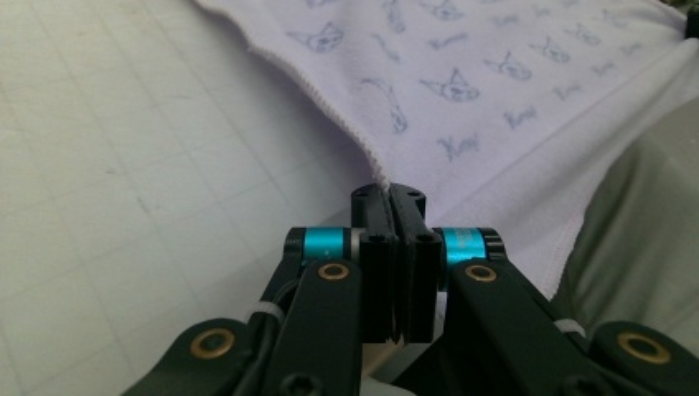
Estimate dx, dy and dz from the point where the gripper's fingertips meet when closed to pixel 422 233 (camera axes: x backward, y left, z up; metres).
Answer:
(0.034, -0.007, 0.000)

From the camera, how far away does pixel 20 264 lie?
93 mm

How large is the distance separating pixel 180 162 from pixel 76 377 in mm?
67

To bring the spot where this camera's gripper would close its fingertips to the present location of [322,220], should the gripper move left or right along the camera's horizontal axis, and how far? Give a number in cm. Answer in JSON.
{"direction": "left", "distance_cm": 1.9}

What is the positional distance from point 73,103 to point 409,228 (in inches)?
4.90

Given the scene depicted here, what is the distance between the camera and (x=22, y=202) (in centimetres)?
10.2

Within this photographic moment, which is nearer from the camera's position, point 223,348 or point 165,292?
point 223,348

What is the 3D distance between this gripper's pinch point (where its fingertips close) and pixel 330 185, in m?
0.03

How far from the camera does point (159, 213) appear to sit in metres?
0.11

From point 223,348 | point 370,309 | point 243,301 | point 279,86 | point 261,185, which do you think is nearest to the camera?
point 223,348

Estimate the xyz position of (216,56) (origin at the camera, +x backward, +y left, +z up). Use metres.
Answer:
(-0.155, 0.058, 0.061)

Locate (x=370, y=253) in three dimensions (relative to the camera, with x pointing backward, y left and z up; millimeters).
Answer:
(-78, -4, -12)

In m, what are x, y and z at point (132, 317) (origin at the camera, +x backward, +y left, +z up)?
(-0.094, 0.057, -0.032)

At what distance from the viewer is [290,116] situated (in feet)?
0.48

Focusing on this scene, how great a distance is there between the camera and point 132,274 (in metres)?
0.10

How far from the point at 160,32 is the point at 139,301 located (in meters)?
0.12

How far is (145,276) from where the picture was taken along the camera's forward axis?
0.329 feet

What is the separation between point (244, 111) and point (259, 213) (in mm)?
47

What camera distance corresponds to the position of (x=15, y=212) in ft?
0.33

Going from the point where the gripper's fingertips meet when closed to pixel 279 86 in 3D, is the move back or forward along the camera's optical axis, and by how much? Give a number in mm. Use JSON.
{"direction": "forward", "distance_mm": 40}

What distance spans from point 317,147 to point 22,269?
0.10 metres

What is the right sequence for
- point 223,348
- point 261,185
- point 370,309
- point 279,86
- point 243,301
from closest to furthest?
point 223,348, point 370,309, point 243,301, point 261,185, point 279,86

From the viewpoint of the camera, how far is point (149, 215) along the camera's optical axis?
0.11m

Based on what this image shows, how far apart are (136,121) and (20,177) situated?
0.04m

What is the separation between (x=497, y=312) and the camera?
61 mm

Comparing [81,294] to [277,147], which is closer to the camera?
[81,294]

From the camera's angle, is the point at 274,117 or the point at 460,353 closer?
the point at 460,353
